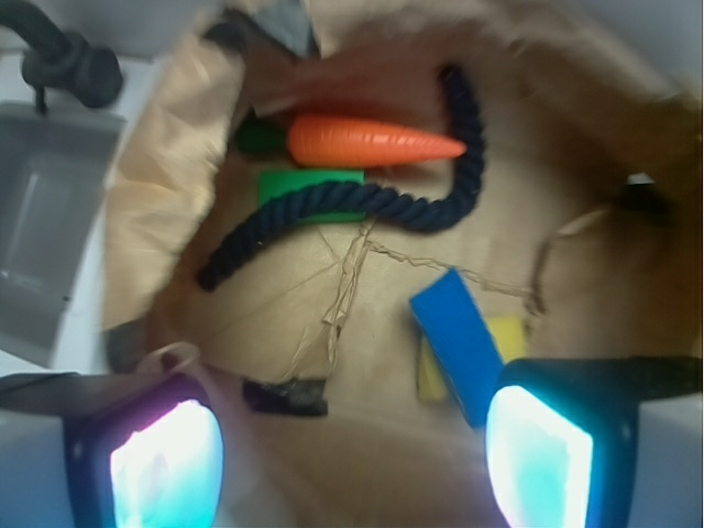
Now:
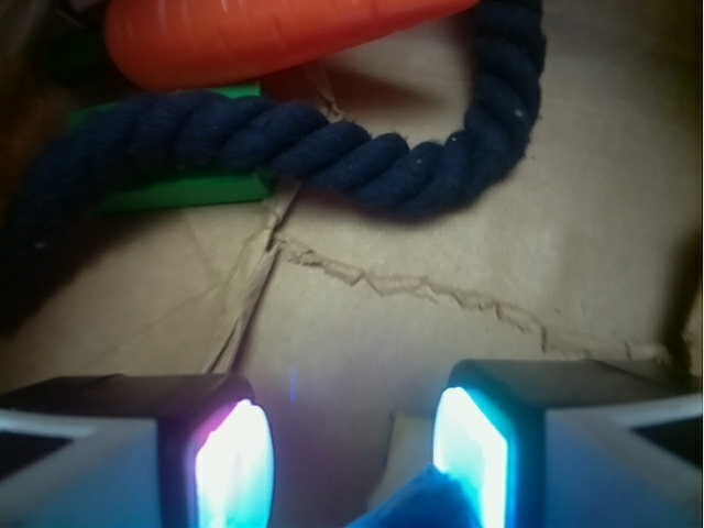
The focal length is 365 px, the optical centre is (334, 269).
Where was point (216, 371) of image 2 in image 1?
[343, 302]
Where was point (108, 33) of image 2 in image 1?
[291, 139]
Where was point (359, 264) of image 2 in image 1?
[404, 252]
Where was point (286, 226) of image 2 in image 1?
[369, 234]
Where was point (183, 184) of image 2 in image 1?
[328, 215]
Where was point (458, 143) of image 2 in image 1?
[449, 202]
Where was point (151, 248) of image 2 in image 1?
[300, 243]
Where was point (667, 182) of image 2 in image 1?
[538, 217]
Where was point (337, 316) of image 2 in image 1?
[395, 275]
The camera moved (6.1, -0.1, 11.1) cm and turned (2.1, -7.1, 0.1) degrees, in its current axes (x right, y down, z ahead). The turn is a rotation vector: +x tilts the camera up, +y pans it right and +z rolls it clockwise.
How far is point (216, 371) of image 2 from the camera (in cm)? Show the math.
Match in image 1: (343, 302)
Lens distortion: small
Corrected for the turn = (343, 302) rotated by (-2.1, 7.1, -0.1) degrees = (389, 316)
Parallax in x = 389 − 216 = 173 px
Pixels from centre = 389 − 334 = 55 px
Depth = (focal length × move right − pixels from centre × move ahead) / parallax = (365 × 6.1 − 55 × 11.1) / 173 = (2226.5 − 610.5) / 173 = 1616 / 173 = 9.3 cm
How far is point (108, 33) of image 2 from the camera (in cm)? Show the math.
Match in image 1: (291, 139)
Lens distortion: too large to triangulate
Estimated depth ≈ 8.9 cm
